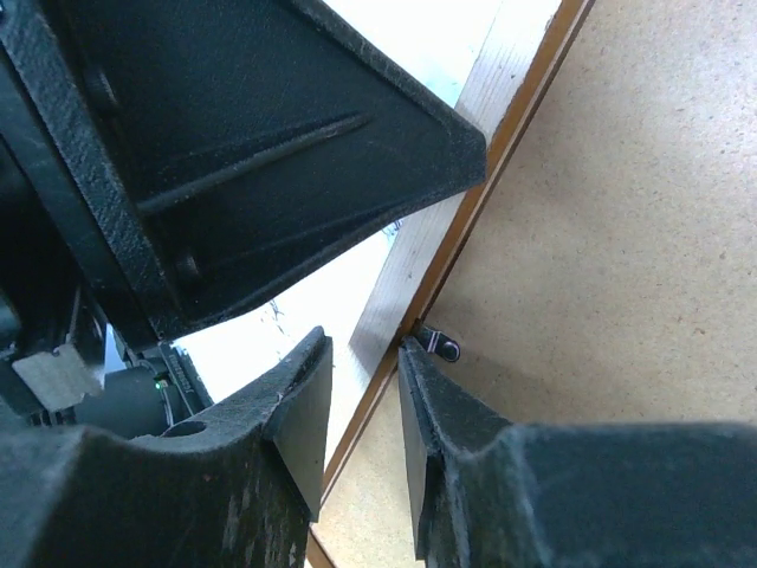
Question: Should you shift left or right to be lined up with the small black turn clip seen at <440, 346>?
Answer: Right.

